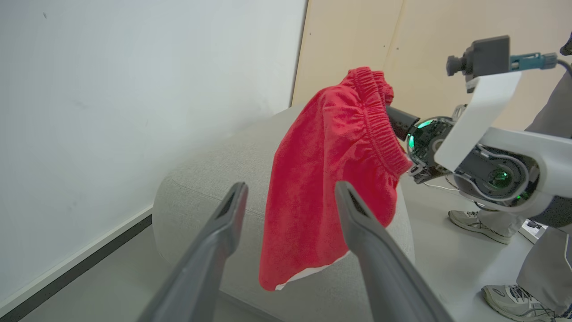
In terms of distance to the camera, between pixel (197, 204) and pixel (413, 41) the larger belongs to pixel (413, 41).
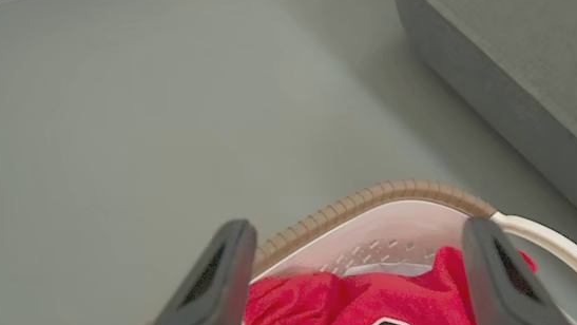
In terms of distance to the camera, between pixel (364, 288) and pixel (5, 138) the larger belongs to pixel (5, 138).
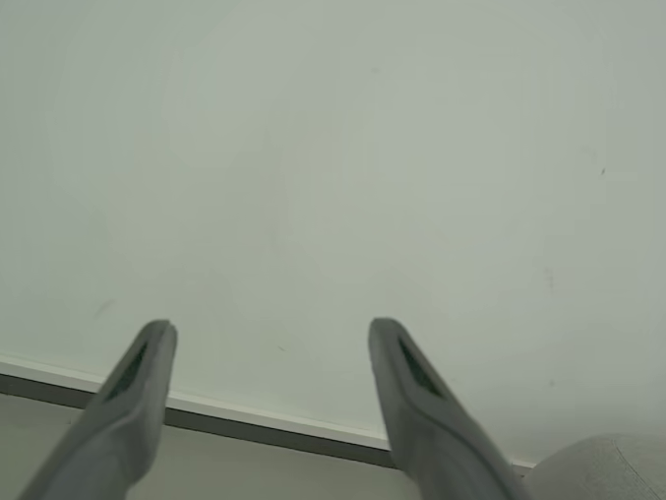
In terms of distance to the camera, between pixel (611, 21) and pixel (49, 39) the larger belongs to pixel (611, 21).
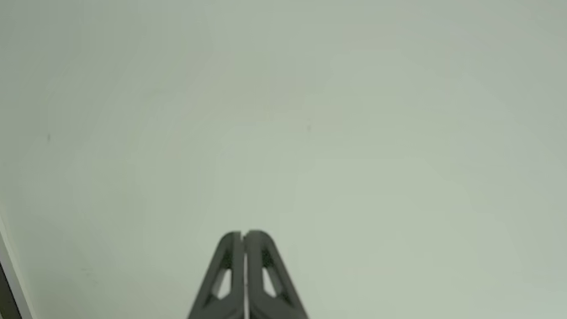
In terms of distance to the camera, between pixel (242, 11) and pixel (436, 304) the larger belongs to pixel (436, 304).
